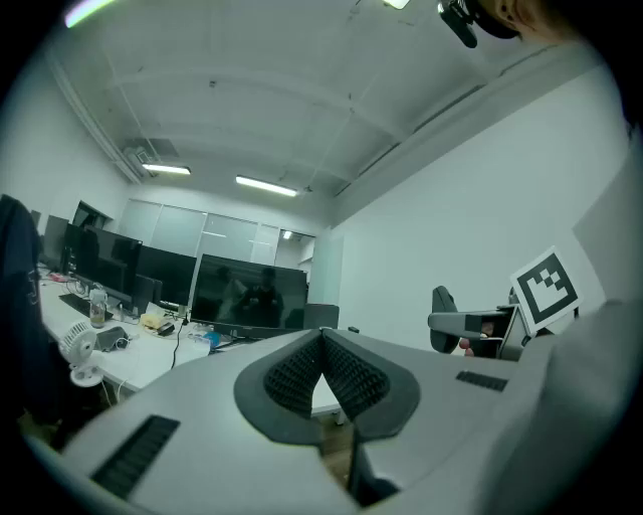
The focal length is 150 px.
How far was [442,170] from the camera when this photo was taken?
141.8 centimetres

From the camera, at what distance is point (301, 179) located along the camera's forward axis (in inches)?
162.53

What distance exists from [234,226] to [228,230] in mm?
184

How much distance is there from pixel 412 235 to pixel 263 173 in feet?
13.677

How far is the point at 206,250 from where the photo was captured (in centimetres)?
319.9

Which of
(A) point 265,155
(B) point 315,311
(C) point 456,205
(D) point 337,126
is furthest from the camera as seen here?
(A) point 265,155

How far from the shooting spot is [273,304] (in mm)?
901

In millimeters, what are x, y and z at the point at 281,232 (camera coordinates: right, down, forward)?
(-1101, -650, 4052)

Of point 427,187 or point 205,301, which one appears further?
point 427,187

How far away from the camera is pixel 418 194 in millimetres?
1742

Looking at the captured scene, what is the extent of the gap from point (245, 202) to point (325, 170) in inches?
88.37

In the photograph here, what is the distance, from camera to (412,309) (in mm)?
1565

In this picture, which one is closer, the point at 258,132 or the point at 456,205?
the point at 456,205

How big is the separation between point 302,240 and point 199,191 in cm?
322.7

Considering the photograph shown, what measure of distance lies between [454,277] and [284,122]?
12.142 feet

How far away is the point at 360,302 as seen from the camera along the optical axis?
94.69 inches

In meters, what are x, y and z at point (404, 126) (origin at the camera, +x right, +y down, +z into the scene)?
(1.507, -2.387, 2.061)

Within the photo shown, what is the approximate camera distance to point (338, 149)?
301.6 cm

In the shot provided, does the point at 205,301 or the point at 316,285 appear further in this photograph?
the point at 316,285

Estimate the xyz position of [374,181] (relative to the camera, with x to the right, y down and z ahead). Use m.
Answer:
(1.231, -1.769, 3.260)

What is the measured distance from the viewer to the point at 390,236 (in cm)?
211.7

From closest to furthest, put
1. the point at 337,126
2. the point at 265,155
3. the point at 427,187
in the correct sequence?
the point at 427,187 → the point at 337,126 → the point at 265,155

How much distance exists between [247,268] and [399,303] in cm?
175.2
